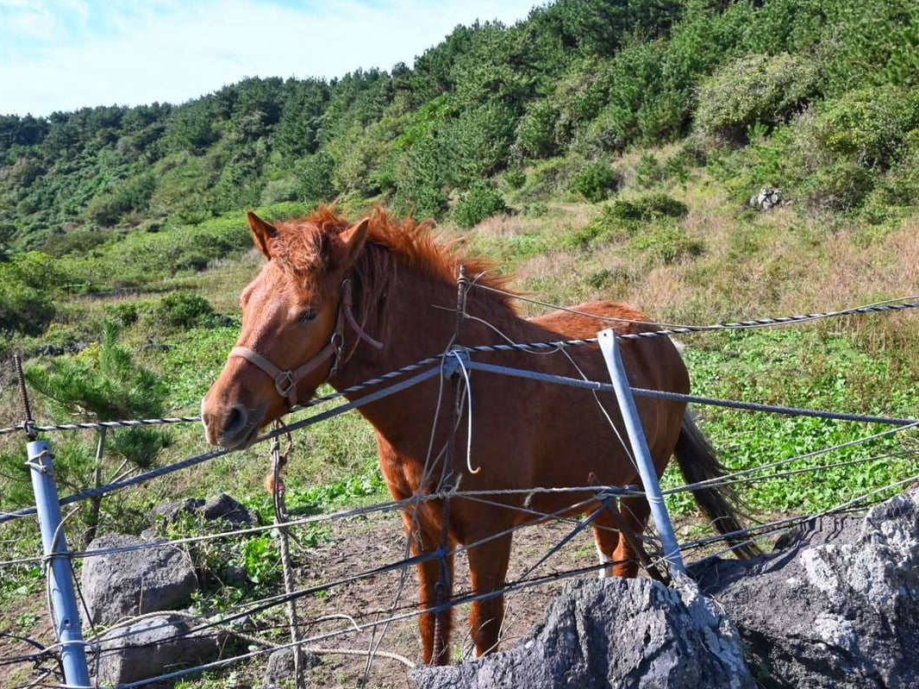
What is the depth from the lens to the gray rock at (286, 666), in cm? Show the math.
Opposite edges: (263, 685), (319, 657)
Real span across the view ≈ 34.7 cm
Span in pixels = sqrt((319 - 263)^2 + (685 - 657)^2) = 63 px
Focal length ≈ 760 px
Depth = focal length * real span / span in pixels = 760 * 34.7 / 63 = 418.6 cm
